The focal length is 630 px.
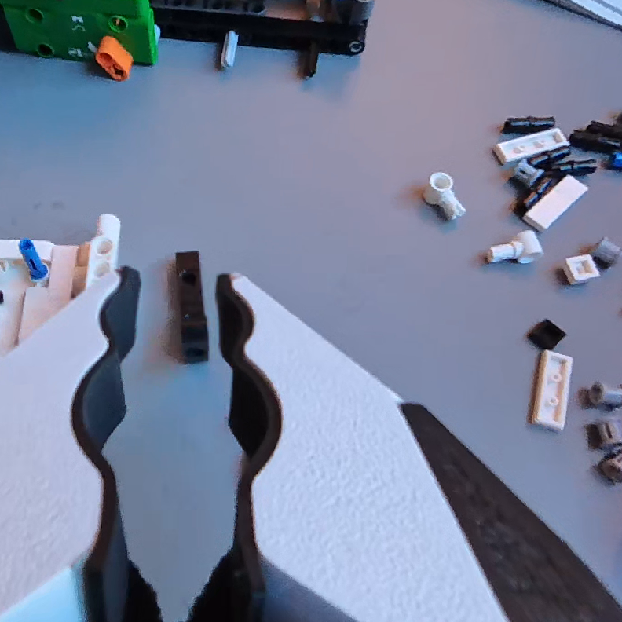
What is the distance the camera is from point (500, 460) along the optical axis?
0.650ft

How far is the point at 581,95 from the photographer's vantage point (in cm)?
26.8

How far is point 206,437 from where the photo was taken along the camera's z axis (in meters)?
0.19

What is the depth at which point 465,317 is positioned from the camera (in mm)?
219
